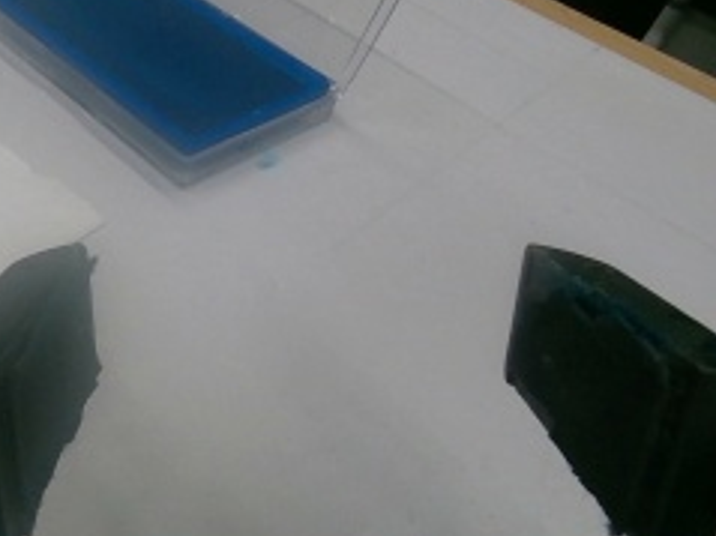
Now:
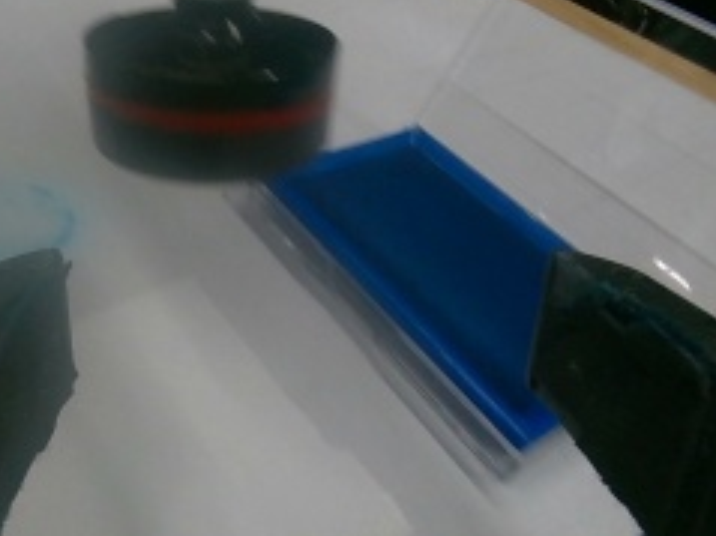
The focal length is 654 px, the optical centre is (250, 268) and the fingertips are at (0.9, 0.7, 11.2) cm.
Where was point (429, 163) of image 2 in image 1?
out of view
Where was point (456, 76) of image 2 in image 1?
out of view
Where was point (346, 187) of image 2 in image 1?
[65, 0]
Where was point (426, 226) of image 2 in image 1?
[133, 23]
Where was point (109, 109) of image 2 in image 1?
out of view
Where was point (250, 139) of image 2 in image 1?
out of view
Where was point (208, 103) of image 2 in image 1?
out of view
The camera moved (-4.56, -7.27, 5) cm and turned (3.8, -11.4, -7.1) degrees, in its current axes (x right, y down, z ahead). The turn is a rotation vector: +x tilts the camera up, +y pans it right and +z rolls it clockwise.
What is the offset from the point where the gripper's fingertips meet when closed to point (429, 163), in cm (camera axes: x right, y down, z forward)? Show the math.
In image 1: out of view, so can't triangulate
Depth ≈ 26.9 cm
Right of the camera = (x - centre x) × depth / focal length = (429 - 250) × 26.9 / 654 = 7.4 cm
Down from the camera = (y - centre y) × depth / focal length = (163 - 268) × 26.9 / 654 = -4.3 cm
Offset = (right, down, depth) - fingertips = (7.4, -4.3, 26.9) - (0.9, 0.7, 11.2) = (6.5, -5.0, 15.7) cm
Between the fingers? no
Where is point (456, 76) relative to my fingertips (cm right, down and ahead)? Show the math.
In image 1: out of view, so can't triangulate
Depth ≈ 32.2 cm
Right of the camera ≈ 10.2 cm
Down from the camera ≈ -9.6 cm
Offset = (right, down, depth) - fingertips = (10.2, -9.6, 32.2) - (0.9, 0.7, 11.2) = (9.3, -10.3, 21.0) cm
Between the fingers? no
